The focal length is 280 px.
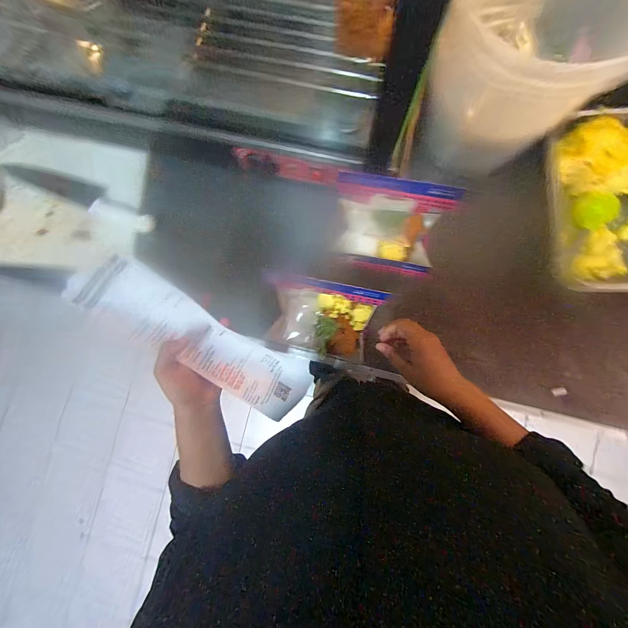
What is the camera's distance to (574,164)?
46.6cm

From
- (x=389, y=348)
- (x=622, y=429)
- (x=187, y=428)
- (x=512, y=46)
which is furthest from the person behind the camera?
(x=622, y=429)

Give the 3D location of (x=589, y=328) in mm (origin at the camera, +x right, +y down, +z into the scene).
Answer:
(475, 26, 490)

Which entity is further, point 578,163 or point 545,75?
point 578,163

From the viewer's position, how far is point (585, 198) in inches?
18.66

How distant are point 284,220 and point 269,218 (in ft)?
0.105

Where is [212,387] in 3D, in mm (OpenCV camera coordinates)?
(-118, 85, 329)

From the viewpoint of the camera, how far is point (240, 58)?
17.83 inches

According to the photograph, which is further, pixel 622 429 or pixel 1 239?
pixel 1 239

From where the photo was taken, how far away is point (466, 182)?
0.529 m

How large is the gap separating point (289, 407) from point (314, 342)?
0.133m

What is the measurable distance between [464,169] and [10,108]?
36.79 inches

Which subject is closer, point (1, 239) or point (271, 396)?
point (271, 396)

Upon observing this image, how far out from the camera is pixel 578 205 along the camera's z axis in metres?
0.477

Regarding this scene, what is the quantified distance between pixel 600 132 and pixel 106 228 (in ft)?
2.969

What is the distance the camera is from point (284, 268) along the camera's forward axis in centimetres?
57.6

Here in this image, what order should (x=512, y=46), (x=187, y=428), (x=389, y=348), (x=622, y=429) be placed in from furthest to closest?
(x=622, y=429) > (x=512, y=46) > (x=389, y=348) > (x=187, y=428)

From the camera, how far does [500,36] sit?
1.419 ft

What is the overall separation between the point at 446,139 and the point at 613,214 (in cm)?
29.5

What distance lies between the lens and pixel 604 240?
18.64 inches

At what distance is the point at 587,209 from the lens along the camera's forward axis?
0.469 metres

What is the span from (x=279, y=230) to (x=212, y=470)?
0.419 meters

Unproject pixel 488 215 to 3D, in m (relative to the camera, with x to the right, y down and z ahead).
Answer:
(0.328, -0.186, 0.535)
